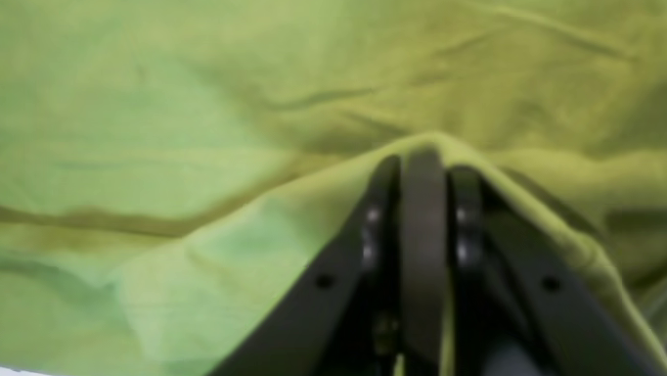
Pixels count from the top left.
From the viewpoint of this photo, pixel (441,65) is 0.150m away.
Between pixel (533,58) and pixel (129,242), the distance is 0.153m.
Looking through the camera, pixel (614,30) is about 0.127m away.
